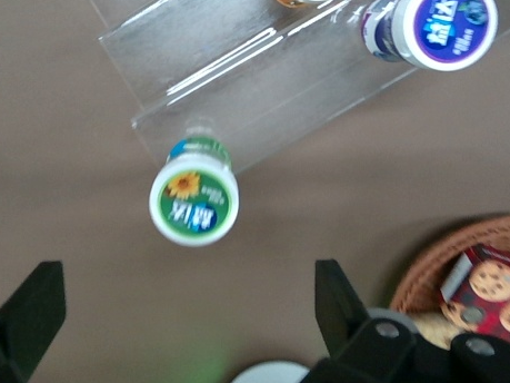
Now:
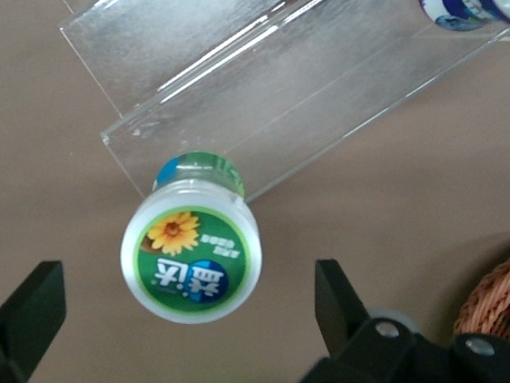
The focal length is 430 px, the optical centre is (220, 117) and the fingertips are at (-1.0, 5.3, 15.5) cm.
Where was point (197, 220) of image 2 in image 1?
[199, 179]
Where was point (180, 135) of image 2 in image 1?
[187, 124]
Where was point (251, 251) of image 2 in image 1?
[232, 200]
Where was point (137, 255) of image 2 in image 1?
[160, 199]
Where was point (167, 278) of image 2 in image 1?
[178, 215]
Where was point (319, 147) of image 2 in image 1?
[288, 138]
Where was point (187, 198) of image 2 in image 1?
[194, 164]
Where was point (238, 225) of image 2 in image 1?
[225, 184]
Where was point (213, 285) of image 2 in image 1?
[207, 221]
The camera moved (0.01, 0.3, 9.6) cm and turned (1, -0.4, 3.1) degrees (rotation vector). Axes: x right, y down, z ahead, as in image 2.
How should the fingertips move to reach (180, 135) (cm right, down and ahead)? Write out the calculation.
Match in image 1: (187, 124)
Lens distortion: small, but the parallax is too slight for a reliable depth
Estimated depth: about 25.1 cm
Right of the camera = (x - centre x) * depth / focal length = (180 - 220) * 25.1 / 430 = -2.3 cm
Down from the camera = (y - centre y) * depth / focal length = (135 - 117) * 25.1 / 430 = 1.1 cm
Offset = (right, down, depth) - fingertips = (-2.3, 1.1, 25.1) - (-1.0, 5.3, 15.5) = (-1.3, -4.2, 9.6) cm
Between the fingers? no
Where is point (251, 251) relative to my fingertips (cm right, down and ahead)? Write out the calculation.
Match in image 1: (232, 200)
Lens distortion: small
With the camera's turn undone = (232, 200) rotated by (-1, 0.4, -3.1) degrees = (240, 207)
Disparity in y = 207 - 251 = -44 px
Pixels from centre = 207 - 117 = 90 px
Depth = (focal length * move down - pixels from centre * move ahead) / disparity = (430 * 0.3 - 90 * 9.6) / (-44) = (129 - 864) / (-44) = -735 / (-44) = 16.7 cm
Right of the camera = (x - centre x) * depth / focal length = (251 - 220) * 16.7 / 430 = 1.2 cm
Down from the camera = (y - centre y) * depth / focal length = (251 - 117) * 16.7 / 430 = 5.2 cm
Offset = (right, down, depth) - fingertips = (1.2, 5.2, 16.7) - (-1.0, 5.3, 15.5) = (2.2, -0.1, 1.2) cm
Between the fingers? maybe
